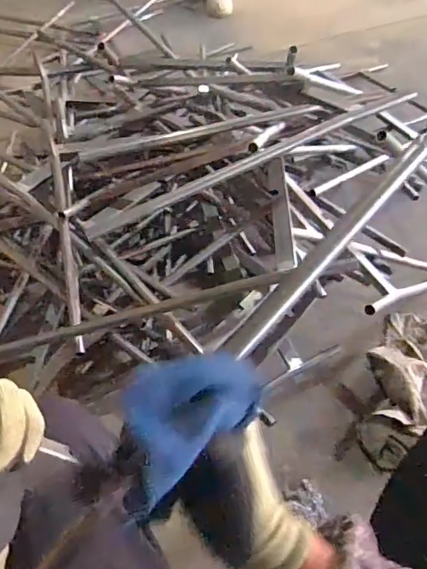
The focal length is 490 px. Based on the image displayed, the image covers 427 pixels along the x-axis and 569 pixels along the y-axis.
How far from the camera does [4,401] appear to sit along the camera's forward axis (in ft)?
0.894

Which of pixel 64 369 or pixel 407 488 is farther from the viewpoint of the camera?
pixel 64 369

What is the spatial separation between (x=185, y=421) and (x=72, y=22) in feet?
6.913

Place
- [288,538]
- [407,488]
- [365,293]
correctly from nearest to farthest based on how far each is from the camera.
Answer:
[288,538] → [407,488] → [365,293]

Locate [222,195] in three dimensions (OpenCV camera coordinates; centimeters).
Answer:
(2.3, -21.3, 117.8)

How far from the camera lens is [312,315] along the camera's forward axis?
1.165 meters

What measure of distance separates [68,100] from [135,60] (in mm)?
375

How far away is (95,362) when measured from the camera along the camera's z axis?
1054 millimetres

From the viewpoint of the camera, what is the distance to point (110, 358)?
1052mm

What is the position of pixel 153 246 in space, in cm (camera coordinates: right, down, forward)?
(-14.6, -9.2, 119.2)

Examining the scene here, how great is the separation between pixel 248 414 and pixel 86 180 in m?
0.919

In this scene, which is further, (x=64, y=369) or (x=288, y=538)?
(x=64, y=369)

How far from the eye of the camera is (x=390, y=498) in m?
0.677

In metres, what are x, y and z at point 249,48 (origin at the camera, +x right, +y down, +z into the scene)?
(0.139, -0.911, 1.878)

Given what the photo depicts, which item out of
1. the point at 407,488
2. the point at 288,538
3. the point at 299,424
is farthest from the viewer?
the point at 299,424

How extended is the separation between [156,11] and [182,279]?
5.186ft

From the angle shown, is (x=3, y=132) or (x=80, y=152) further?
(x=3, y=132)

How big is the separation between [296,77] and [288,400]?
660mm

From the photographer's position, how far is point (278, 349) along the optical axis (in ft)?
3.309

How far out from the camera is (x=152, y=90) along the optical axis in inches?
52.74

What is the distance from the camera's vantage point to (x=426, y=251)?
130.9 centimetres

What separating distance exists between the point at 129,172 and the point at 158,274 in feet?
0.850

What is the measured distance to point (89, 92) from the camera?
1.671 meters
